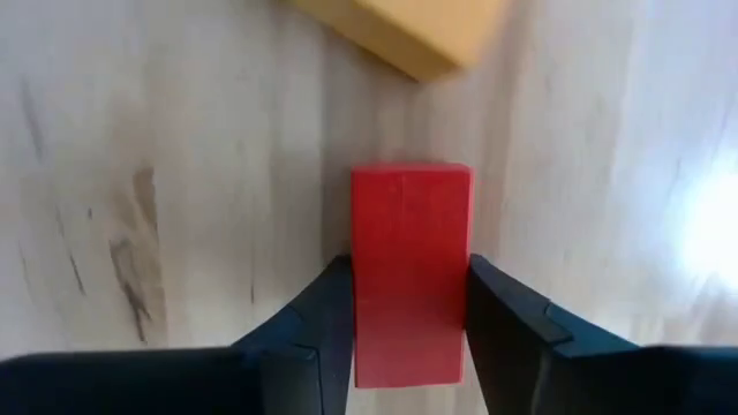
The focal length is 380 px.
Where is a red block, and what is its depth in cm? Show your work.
Pixel: (411, 200)
Edge pixels: (354, 276), (466, 276)
Apparent span = 466 − 354 = 112 px
Actual span ≈ 2.8 cm
Distance = focal length × actual span / apparent span = 380 × 2.8 / 112 = 9.5 cm
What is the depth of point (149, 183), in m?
0.091
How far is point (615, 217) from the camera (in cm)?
10.9
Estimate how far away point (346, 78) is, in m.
0.090
